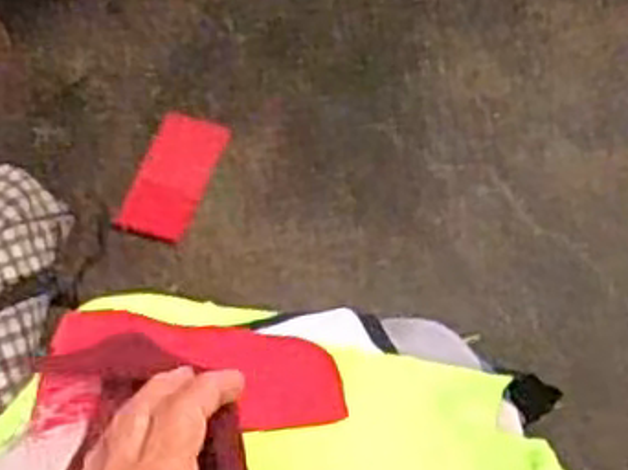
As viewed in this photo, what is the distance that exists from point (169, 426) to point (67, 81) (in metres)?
0.779

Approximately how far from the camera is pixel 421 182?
106.9 cm

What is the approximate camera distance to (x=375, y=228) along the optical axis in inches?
41.57

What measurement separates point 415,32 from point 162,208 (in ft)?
0.988

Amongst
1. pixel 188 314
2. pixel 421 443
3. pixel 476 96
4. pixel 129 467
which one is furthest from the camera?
pixel 476 96

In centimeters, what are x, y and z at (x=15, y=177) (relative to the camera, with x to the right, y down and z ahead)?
(-26.3, -5.2, 106.1)

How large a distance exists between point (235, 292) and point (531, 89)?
33.7cm

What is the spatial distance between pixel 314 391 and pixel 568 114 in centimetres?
58.8

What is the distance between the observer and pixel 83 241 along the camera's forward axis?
110.0 centimetres

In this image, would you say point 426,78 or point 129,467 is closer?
point 129,467

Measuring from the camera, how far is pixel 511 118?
1.083 m

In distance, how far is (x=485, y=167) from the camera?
106.4 cm

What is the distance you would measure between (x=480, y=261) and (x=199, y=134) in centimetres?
30.8

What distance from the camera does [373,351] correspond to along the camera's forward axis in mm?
596

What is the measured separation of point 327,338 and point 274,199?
0.491m

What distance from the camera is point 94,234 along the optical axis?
1102 mm

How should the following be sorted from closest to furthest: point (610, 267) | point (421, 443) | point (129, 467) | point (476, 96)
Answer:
1. point (129, 467)
2. point (421, 443)
3. point (610, 267)
4. point (476, 96)

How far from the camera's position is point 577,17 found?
113.1 cm

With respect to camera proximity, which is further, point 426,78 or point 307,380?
point 426,78

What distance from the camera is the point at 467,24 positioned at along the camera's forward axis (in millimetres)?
1145

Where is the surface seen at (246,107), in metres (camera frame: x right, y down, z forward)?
(-0.065, -0.124, 1.145)

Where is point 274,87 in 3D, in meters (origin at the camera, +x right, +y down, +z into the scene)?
(-0.038, -0.144, 1.146)

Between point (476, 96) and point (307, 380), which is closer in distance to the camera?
point (307, 380)
